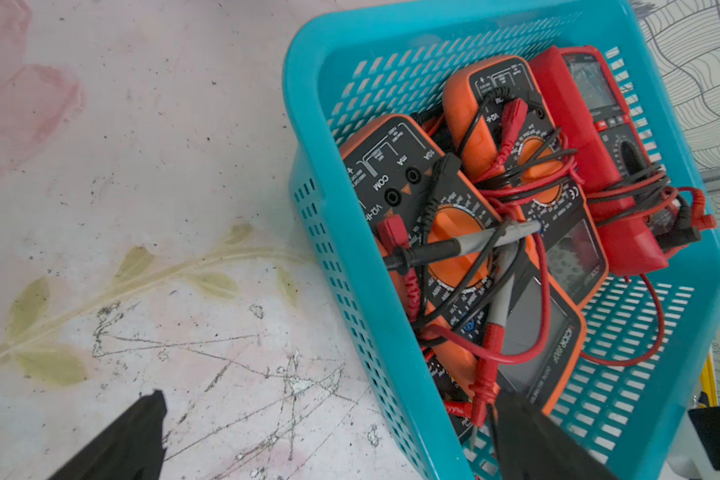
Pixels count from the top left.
<question>To get the multimeter @ column 576, row 255 more centred, should the arm rotate the camera a bit left?</question>
<answer>no</answer>
<question>Gust hitting the multimeter @ column 576, row 255 on its centre-facing side: would it move right or left in the photo?</question>
<answer>right</answer>
